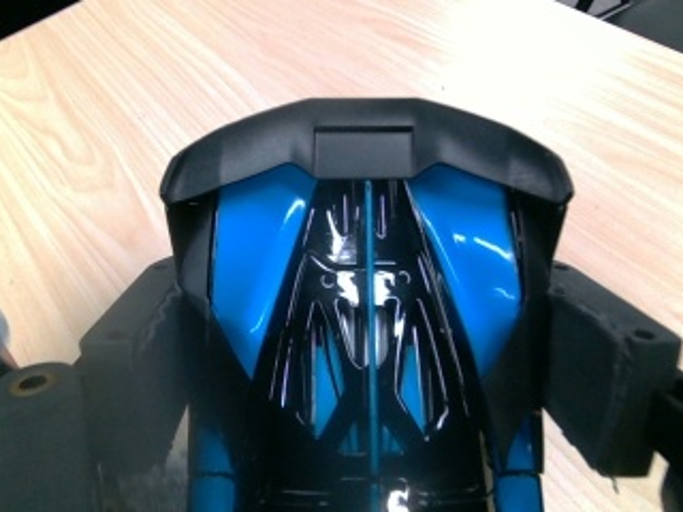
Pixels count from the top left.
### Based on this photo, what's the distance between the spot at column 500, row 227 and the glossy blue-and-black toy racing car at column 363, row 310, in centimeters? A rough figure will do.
About 3 cm apart.

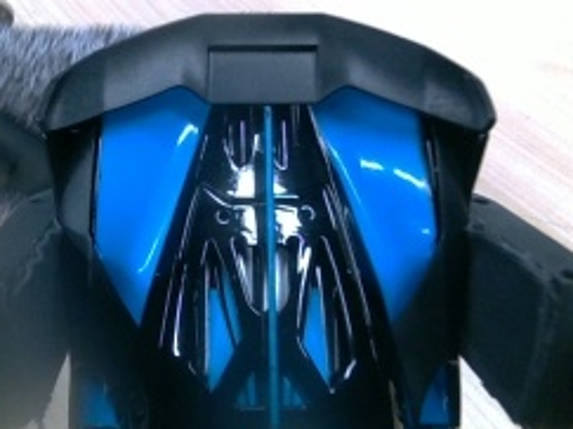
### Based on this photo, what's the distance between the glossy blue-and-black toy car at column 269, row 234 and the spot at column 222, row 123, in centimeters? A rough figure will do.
About 2 cm apart.

